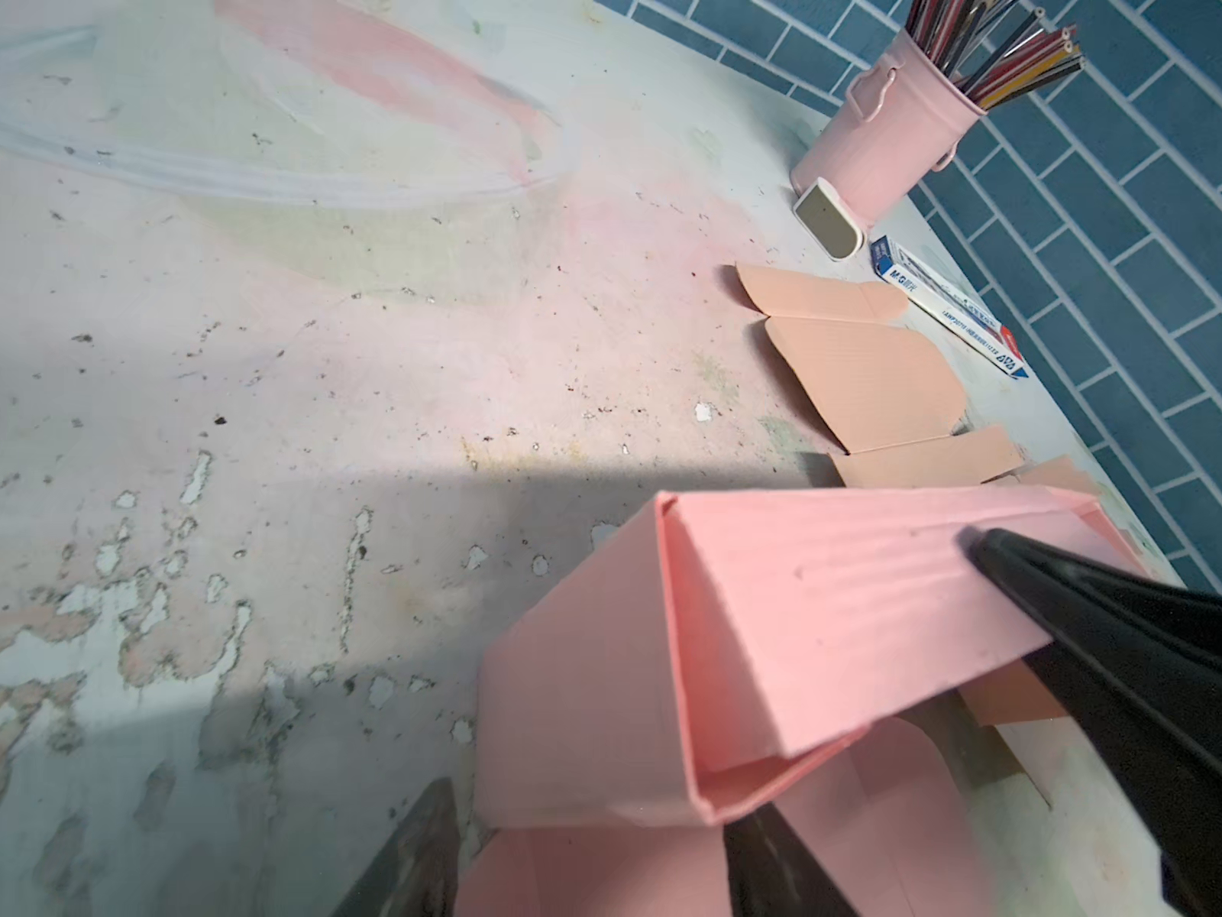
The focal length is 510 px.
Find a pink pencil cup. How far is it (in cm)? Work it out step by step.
Pixel: (903, 119)
Edge pixels: (844, 105), (920, 177)
Size in the image = sqrt((920 - 844)^2 + (177 - 105)^2) = 105 px
Physical size: about 8.5 cm
Distance from the camera = focal length * physical size / size in the image = 510 * 8.5 / 105 = 41.3 cm
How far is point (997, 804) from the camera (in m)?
0.241
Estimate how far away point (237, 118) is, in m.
0.215
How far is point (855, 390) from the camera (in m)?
0.354
